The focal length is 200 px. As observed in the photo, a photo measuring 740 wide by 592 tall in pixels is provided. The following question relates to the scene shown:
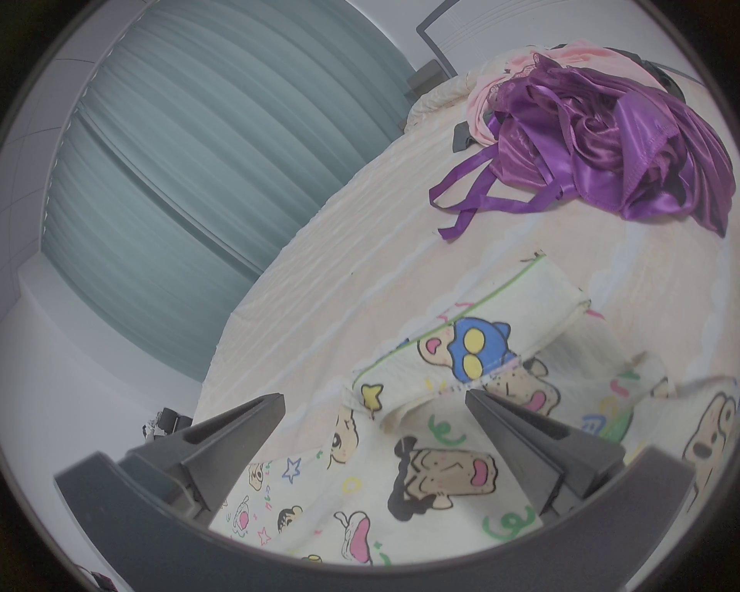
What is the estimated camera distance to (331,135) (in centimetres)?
96.7

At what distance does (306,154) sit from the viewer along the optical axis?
39.09 inches

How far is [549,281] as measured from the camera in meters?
0.096

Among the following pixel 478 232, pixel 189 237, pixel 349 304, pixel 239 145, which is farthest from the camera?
pixel 189 237

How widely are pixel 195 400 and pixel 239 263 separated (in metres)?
1.637

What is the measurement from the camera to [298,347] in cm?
26.2

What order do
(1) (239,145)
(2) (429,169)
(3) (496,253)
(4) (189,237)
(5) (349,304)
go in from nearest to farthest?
(3) (496,253), (5) (349,304), (2) (429,169), (1) (239,145), (4) (189,237)

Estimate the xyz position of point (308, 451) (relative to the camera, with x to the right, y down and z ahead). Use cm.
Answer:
(-5.3, 13.6, 14.3)

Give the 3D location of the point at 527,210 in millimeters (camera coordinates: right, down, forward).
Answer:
(132, -71, 131)

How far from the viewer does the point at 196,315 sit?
1302mm

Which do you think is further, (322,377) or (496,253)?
(322,377)

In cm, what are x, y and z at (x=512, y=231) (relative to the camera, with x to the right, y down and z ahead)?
(11.5, -5.2, 13.4)

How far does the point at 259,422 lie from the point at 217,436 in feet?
0.074

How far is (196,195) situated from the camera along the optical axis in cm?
91.3

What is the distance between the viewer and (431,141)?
1.376 feet

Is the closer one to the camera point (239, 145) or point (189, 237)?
point (239, 145)

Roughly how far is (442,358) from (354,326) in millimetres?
110

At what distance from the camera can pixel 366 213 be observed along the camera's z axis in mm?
395

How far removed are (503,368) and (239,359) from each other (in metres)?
0.548

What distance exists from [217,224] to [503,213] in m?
1.465

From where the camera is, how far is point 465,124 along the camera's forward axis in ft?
0.924

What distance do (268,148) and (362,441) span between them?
1.374 meters

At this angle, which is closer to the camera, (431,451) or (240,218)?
(431,451)
